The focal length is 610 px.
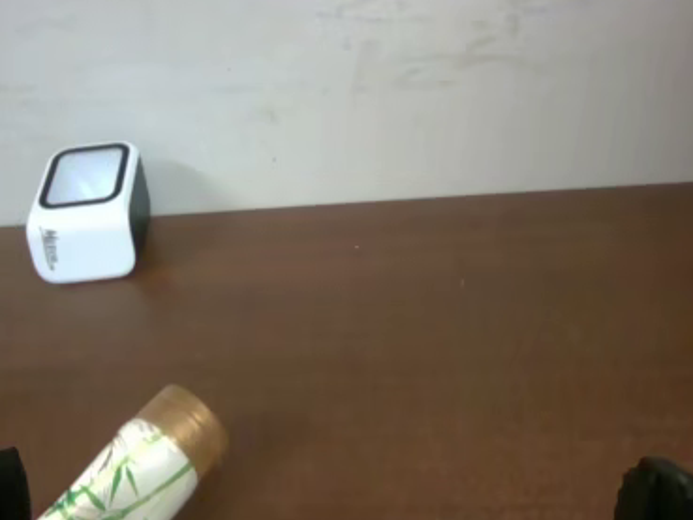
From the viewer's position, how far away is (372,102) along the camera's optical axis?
0.588 m

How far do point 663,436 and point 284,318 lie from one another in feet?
0.831

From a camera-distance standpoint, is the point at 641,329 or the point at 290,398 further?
the point at 641,329

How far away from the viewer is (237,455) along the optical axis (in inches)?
13.24

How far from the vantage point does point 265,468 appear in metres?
0.327

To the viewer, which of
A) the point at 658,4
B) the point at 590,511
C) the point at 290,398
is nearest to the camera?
the point at 590,511

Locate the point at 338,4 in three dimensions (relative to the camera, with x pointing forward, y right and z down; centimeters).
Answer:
(54.7, -0.8, -22.8)

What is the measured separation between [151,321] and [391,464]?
0.231m

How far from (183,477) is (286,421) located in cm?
8.5

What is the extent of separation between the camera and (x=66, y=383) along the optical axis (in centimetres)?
40.3

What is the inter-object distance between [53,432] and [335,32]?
40.7 cm

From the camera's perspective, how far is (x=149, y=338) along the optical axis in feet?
1.450

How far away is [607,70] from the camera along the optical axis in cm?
57.4

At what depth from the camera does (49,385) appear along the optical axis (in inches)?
15.82

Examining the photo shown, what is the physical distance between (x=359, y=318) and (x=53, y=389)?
0.218 metres

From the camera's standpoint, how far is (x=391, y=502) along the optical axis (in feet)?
0.992

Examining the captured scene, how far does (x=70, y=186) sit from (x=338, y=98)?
0.261 meters

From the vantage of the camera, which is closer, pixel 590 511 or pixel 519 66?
pixel 590 511

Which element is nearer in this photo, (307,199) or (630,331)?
(630,331)

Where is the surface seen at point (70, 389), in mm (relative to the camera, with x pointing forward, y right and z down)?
(396, -185, 87)

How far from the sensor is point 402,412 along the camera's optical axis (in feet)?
1.178

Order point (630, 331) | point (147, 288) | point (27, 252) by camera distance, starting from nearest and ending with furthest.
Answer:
point (630, 331)
point (147, 288)
point (27, 252)

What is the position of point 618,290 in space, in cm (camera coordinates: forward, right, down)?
(45.9, 19.9, 2.2)
